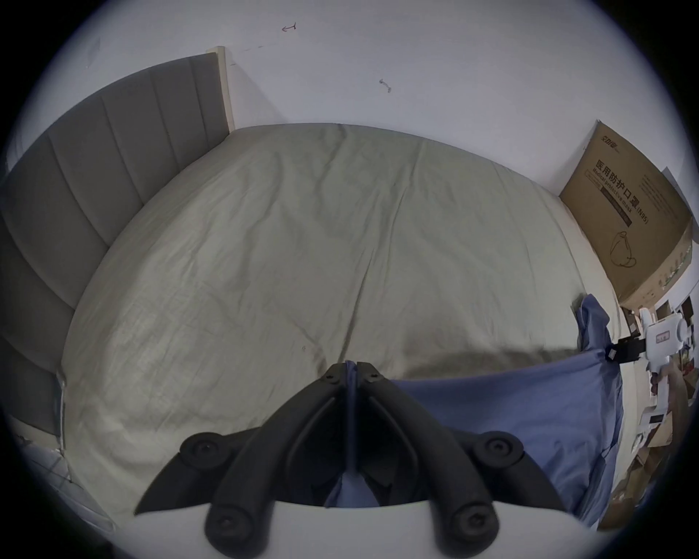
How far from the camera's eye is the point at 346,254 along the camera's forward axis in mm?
257

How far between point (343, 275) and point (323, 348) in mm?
87

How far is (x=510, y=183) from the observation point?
48.8 centimetres

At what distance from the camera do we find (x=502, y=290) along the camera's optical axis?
24.6cm

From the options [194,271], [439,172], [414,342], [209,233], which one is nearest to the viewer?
[414,342]

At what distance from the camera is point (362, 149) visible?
45.8 cm

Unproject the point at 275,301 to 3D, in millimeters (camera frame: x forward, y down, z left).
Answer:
(215, 23, 80)

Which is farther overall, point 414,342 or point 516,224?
point 516,224

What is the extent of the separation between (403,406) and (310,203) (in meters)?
0.31

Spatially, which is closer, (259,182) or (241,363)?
(241,363)

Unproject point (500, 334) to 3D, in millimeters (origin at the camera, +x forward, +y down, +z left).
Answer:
(209, 67, -188)

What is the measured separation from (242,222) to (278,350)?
206 mm

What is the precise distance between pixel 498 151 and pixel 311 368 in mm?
936

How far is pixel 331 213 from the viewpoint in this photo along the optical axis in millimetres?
300

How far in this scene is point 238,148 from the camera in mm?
464

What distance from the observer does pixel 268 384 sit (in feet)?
0.55

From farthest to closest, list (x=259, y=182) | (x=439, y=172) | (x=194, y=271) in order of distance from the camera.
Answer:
(x=439, y=172) → (x=259, y=182) → (x=194, y=271)

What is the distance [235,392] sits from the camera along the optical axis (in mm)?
158

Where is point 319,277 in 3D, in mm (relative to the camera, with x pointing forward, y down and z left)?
(235, -3, 35)

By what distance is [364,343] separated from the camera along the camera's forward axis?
0.644 feet

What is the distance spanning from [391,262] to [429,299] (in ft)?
0.21

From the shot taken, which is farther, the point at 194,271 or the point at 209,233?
the point at 209,233

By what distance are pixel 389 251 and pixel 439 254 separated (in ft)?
0.24
